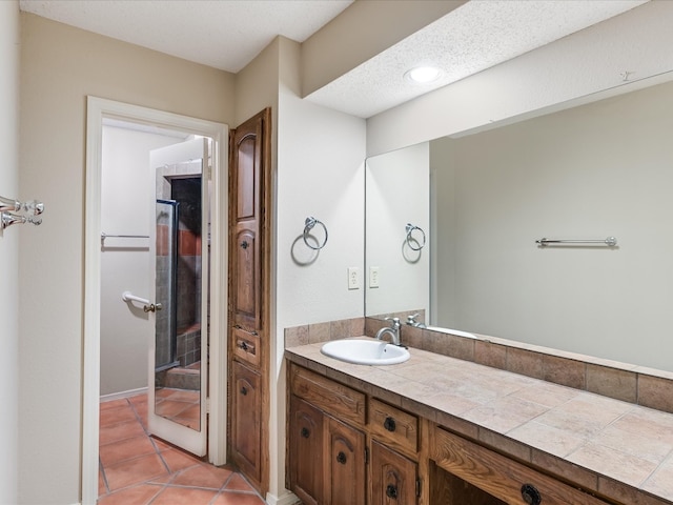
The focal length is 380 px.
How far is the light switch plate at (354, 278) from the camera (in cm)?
229.3
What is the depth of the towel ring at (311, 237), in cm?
207.9
